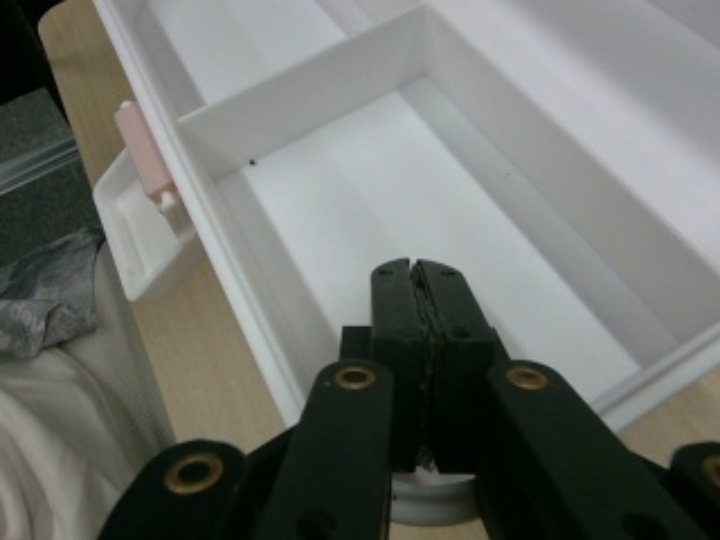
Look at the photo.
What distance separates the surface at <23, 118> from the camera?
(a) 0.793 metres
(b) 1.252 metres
b
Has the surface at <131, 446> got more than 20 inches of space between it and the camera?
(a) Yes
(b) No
b
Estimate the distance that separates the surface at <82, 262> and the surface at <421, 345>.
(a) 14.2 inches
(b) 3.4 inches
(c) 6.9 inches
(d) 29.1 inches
a
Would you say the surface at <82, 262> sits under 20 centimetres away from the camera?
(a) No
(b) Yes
a
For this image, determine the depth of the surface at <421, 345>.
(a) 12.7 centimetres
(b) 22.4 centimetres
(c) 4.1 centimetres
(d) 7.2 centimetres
d
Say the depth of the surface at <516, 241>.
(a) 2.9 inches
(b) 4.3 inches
b
